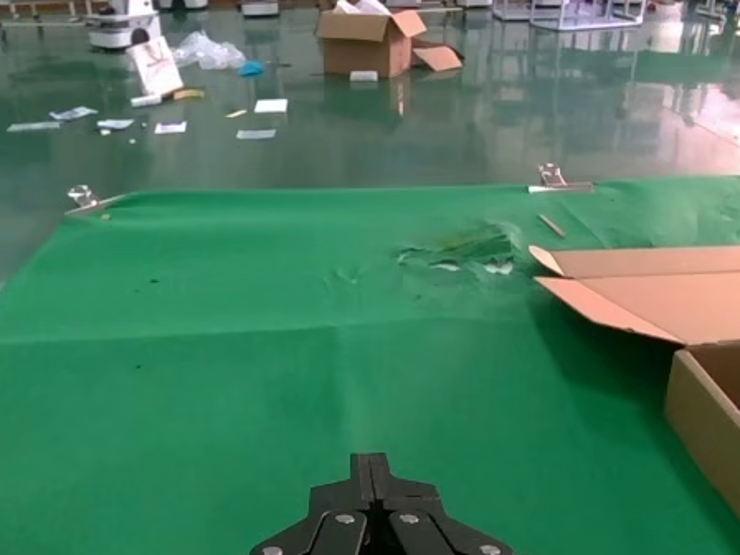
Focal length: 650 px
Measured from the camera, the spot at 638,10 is 4.92m away.
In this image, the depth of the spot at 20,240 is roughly 2.14m.
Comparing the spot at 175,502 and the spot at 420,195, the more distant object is the spot at 420,195.
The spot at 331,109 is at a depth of 3.40m.
